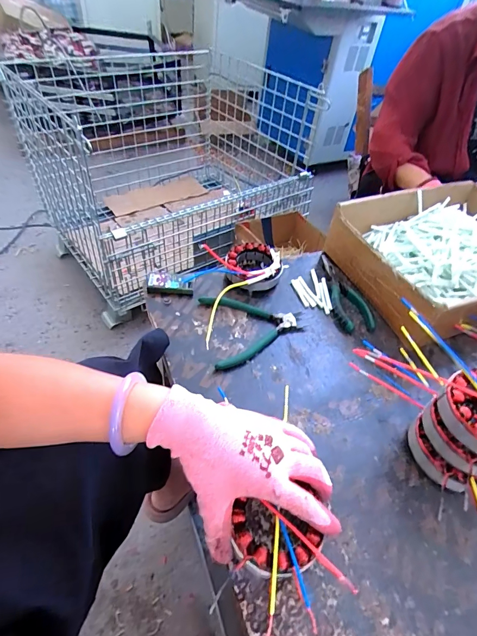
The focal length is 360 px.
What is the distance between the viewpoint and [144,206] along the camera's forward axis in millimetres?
1456

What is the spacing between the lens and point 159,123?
1.745 meters

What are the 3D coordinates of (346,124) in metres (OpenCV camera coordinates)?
(0.559, -0.996, 1.849)

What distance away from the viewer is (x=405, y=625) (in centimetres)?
29.8

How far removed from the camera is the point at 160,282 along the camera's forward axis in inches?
20.61

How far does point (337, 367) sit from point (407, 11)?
1779 mm

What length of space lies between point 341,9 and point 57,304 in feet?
5.109

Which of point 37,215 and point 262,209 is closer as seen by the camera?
point 262,209

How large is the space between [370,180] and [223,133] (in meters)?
0.867

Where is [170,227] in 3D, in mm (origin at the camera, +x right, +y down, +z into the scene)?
(-193, -258, 1022)

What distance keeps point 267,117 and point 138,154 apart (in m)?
0.622

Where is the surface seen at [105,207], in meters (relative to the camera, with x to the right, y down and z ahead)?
(-0.532, -0.441, 1.430)

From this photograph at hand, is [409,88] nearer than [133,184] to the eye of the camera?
Yes

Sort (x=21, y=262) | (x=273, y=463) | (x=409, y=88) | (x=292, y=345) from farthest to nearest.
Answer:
(x=21, y=262), (x=409, y=88), (x=292, y=345), (x=273, y=463)

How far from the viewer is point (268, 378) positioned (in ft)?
1.468

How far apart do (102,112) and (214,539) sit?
73.85 inches

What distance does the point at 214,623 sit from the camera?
0.712m

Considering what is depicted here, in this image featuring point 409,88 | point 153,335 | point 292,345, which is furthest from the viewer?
point 409,88

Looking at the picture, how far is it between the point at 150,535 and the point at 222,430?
0.681 m

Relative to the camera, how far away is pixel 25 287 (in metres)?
1.298

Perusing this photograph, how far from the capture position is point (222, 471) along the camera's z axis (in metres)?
0.280

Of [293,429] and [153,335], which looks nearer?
[293,429]

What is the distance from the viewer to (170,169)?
1.676 metres
